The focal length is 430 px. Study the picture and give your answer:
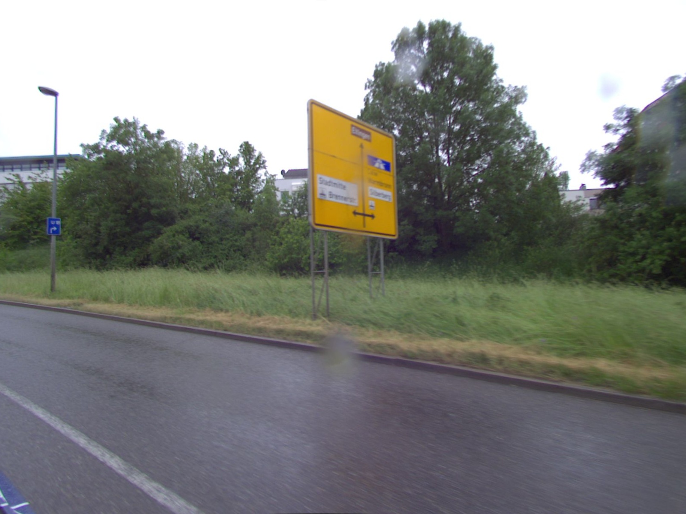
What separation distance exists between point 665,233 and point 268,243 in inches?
780

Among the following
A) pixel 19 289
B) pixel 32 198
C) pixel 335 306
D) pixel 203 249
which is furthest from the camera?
pixel 32 198

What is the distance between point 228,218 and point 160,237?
4.52m

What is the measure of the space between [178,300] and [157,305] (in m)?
1.00

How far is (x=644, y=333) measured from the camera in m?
5.60

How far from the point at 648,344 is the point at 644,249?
476 inches

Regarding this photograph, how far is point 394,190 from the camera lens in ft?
33.9

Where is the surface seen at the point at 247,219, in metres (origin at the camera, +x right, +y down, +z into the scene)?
(-6.49, -2.44, 28.68)

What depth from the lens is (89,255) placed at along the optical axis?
27231 mm

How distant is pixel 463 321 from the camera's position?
7036 millimetres

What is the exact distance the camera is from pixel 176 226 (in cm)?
2617

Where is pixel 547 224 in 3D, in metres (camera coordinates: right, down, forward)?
(11.61, -1.83, 24.92)

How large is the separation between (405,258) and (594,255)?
31.6ft

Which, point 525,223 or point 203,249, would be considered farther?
point 203,249

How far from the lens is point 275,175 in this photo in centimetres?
3863

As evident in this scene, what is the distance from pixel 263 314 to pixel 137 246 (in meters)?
21.2

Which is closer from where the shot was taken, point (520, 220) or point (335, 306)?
point (335, 306)

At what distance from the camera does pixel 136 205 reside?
26.5 metres

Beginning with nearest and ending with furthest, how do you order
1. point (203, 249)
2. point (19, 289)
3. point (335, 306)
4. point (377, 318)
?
point (377, 318)
point (335, 306)
point (19, 289)
point (203, 249)

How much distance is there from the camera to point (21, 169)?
57.9 metres

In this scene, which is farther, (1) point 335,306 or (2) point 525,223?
(2) point 525,223

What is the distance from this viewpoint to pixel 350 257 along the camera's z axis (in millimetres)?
23262

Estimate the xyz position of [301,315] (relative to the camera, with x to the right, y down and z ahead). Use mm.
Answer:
(-881, 1212, 9012)
